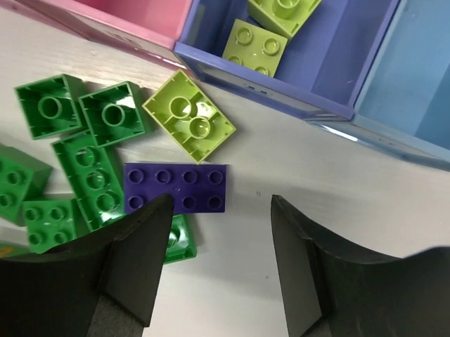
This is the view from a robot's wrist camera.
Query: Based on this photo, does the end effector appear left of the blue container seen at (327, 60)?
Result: yes
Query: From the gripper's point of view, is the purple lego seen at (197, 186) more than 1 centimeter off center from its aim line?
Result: yes
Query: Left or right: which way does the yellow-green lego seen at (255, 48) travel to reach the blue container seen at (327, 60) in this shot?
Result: right
